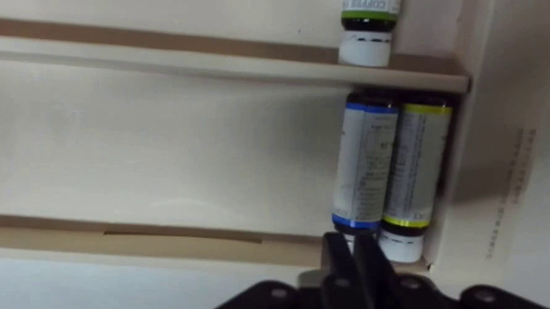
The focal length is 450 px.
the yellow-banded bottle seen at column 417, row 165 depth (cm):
20.1
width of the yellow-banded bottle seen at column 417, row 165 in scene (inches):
0.8
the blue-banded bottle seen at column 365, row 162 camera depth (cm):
19.7
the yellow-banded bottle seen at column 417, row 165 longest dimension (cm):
7.5
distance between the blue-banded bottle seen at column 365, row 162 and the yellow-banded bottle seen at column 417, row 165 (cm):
2.4
